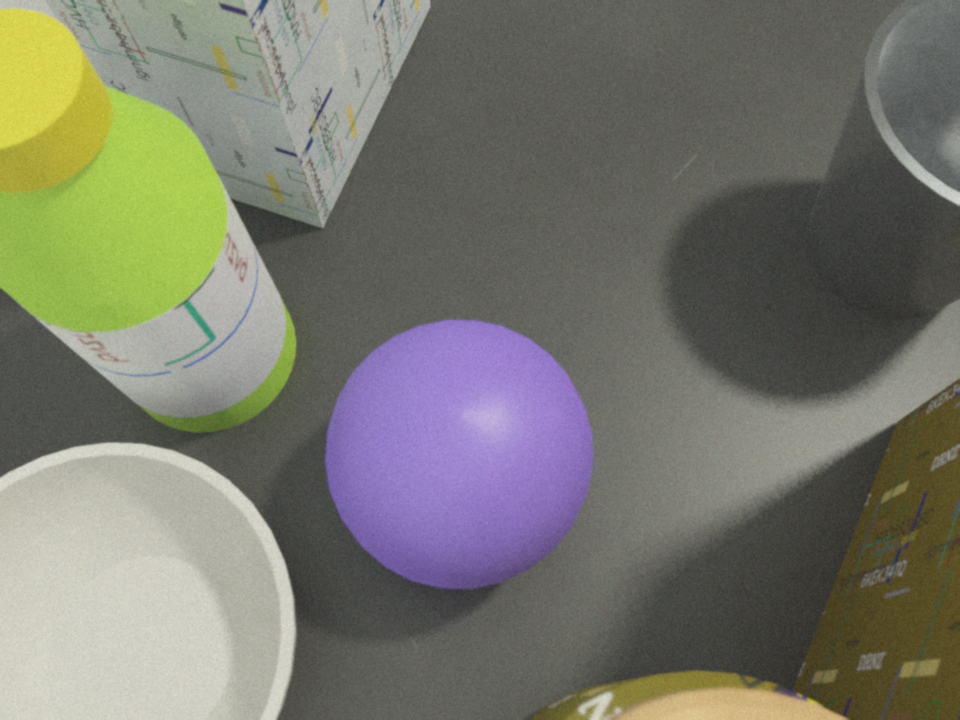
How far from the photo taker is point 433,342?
8.18 inches

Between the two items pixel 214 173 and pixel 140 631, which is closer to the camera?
pixel 214 173

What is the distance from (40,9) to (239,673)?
0.240 meters

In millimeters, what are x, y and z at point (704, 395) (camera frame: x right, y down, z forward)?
(67, 11, 266)

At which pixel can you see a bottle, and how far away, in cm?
[130, 239], 17.6 cm

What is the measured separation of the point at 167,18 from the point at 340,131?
0.234 feet

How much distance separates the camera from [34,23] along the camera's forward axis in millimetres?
158

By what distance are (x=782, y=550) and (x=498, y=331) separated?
4.14 inches

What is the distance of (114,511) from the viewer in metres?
0.240

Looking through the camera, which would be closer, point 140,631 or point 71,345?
point 71,345

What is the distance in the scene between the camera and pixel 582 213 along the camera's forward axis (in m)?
0.288

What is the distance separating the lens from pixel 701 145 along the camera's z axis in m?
0.297

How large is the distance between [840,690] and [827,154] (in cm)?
17.3

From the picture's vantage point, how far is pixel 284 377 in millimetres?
266

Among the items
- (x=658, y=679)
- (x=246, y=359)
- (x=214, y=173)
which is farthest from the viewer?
(x=246, y=359)

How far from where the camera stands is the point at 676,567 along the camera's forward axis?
0.813 ft

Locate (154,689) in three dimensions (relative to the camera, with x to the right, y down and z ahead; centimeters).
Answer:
(-8.5, 8.6, 23.4)

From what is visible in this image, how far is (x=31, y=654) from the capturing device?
235mm
